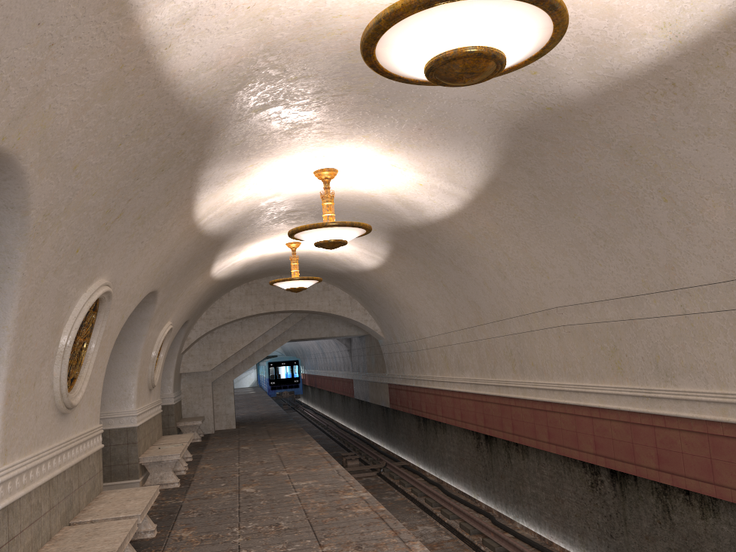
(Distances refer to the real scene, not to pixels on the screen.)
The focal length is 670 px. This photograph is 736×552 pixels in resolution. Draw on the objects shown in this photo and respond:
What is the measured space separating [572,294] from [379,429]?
13.7 meters

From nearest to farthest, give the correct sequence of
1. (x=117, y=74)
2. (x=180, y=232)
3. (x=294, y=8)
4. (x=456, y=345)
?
(x=117, y=74) → (x=294, y=8) → (x=180, y=232) → (x=456, y=345)

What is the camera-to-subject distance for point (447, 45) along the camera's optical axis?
308cm

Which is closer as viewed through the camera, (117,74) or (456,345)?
(117,74)

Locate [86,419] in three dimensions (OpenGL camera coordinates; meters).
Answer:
(-2.87, -1.47, -6.80)

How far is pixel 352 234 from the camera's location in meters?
7.84

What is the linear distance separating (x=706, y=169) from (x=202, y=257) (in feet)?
23.9

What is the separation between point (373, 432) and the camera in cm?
2140

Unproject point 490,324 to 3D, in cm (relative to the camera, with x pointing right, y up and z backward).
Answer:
(190, -75, -1040)

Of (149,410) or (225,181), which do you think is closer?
(225,181)

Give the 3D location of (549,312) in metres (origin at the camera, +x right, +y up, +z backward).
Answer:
(2.28, -0.45, -8.39)

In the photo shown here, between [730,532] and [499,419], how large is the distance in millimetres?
4909

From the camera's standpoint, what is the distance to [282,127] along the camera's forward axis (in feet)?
20.3

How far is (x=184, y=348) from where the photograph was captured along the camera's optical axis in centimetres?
1668

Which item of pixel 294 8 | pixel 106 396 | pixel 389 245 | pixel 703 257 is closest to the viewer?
pixel 294 8

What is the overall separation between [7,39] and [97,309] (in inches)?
162

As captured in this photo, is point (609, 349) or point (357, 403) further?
point (357, 403)

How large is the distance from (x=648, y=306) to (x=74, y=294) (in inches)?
204

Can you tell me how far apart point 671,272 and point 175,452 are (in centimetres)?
776

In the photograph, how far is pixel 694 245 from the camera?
18.1ft

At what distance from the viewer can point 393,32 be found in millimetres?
3082

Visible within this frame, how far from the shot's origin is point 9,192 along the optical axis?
11.8ft

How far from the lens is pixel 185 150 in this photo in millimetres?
5444
